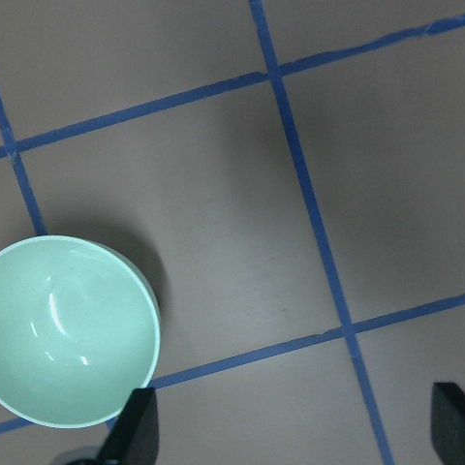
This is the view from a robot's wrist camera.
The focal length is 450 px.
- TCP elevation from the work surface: 0.237 m
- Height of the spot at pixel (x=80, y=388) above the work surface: 0.034 m
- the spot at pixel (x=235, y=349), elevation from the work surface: 0.000 m
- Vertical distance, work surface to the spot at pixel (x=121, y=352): 0.016 m
